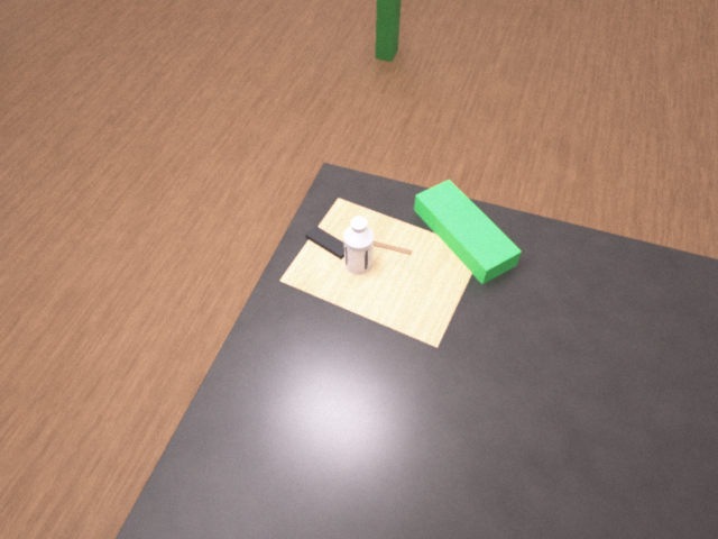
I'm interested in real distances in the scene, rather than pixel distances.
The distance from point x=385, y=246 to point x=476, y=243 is 18.8 cm.
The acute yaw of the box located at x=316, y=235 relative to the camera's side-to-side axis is 37 deg.
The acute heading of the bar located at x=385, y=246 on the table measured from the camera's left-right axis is 18 deg.
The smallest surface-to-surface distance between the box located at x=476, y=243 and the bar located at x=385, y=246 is 7.1 cm.
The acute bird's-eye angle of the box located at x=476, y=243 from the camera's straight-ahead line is 32 deg.
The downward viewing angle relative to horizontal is 54 deg.
